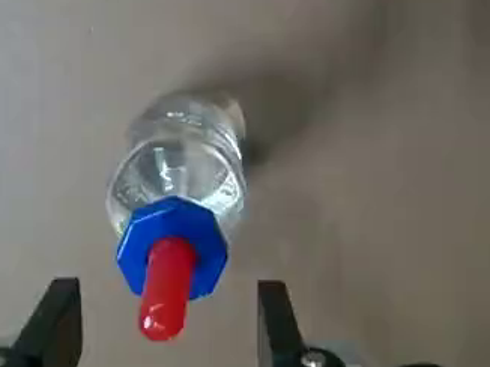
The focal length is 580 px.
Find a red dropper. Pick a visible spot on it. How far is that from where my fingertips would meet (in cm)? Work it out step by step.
Where the fingertips would meet: pixel (171, 305), depth: about 15.6 cm
Red dropper: pixel (166, 294), depth: about 16.7 cm
Ahead = object depth - fingertip depth = 16.7 - 15.6 = 1.1 cm
Right of the fingertips: about -0.2 cm
Down from the fingertips: about 0.1 cm
Straight-line distance = sqrt(ahead^2 + right^2 + down^2) = sqrt(1.1^2 + (-0.2)^2 + 0.1^2) = 1.1 cm
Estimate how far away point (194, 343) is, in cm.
31.9
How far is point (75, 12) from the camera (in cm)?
26.9
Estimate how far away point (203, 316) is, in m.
0.31
